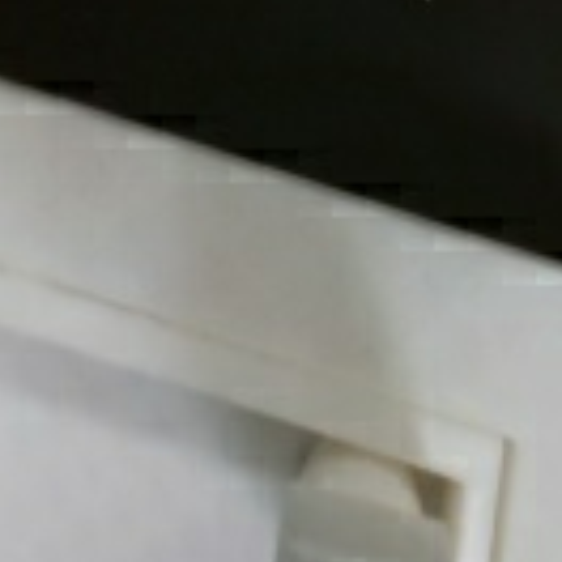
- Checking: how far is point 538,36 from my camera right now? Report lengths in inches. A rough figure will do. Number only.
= 6
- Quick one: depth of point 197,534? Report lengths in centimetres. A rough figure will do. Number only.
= 17
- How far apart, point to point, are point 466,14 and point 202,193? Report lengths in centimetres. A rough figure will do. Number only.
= 7
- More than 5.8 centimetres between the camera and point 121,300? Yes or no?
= yes
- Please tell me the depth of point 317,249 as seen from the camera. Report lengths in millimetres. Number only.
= 135
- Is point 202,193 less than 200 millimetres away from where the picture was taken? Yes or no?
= yes
